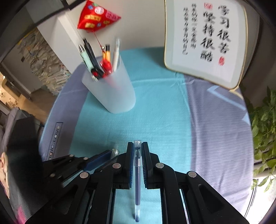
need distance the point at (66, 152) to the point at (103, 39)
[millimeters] 605 millimeters
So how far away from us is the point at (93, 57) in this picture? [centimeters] 15.3 centimeters
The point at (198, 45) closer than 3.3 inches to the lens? no
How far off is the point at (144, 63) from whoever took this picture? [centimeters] 27.2 centimeters
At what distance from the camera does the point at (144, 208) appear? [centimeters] 12.3 centimeters
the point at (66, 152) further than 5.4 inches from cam yes
